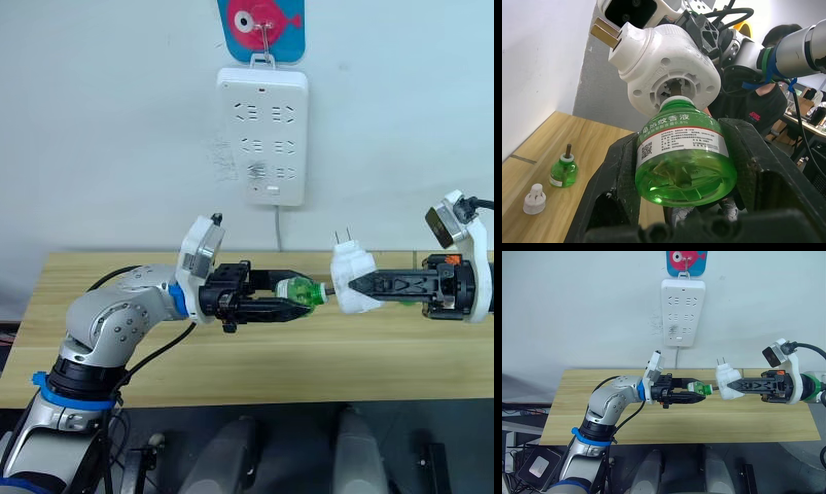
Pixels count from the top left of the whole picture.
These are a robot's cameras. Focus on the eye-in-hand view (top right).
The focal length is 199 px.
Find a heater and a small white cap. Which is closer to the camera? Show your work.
Heater: pixel (669, 65), depth ~ 11.5 cm
Small white cap: pixel (535, 198), depth ~ 25.6 cm
Depths: 11.5 < 25.6
Closer to the camera: heater
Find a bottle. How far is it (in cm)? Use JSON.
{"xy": [681, 146], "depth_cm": 7.2}
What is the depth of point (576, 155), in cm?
39.5
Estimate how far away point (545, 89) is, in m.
0.433
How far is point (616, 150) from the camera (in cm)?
7.8
